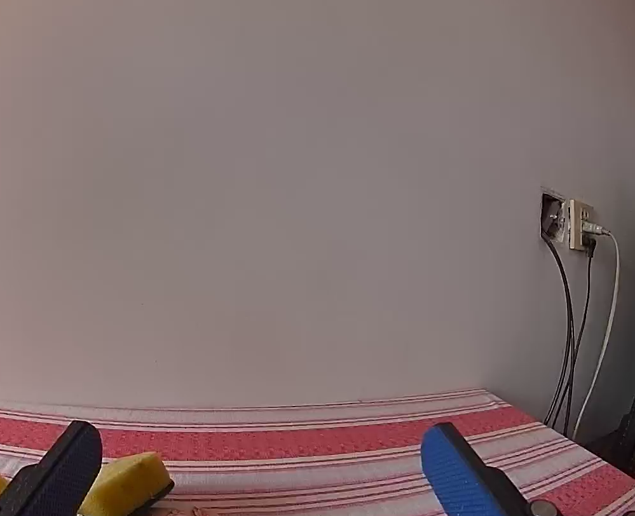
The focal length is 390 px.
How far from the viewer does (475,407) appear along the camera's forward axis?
44.8 centimetres

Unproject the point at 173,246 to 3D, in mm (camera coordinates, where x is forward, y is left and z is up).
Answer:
(347, 132, 13)

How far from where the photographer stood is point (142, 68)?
31.8 centimetres

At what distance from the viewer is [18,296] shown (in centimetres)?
29.8

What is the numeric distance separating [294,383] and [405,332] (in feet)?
0.466

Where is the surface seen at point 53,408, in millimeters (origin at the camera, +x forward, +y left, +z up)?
(312, 266, -148)

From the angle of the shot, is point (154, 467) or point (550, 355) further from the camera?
point (550, 355)

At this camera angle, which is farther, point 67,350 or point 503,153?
point 503,153

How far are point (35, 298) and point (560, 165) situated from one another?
71.5 cm

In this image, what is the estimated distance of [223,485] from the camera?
0.834 feet

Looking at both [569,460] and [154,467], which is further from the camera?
[569,460]

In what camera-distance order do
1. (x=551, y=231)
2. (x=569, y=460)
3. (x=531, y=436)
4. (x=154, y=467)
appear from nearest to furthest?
1. (x=154, y=467)
2. (x=569, y=460)
3. (x=531, y=436)
4. (x=551, y=231)

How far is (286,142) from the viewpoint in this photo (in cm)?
37.3

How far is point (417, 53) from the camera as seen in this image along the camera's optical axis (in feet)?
1.379

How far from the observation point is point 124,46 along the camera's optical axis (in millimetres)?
309

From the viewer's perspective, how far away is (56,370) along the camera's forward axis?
1.040ft

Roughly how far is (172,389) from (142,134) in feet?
0.831

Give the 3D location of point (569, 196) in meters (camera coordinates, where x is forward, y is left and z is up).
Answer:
(0.544, -0.415, 0.113)

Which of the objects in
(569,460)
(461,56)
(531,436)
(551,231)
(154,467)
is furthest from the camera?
(551,231)

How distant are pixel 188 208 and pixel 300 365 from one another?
0.198m

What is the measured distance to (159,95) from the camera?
0.327 m

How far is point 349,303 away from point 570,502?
11.95 inches

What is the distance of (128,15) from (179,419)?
41.3 centimetres
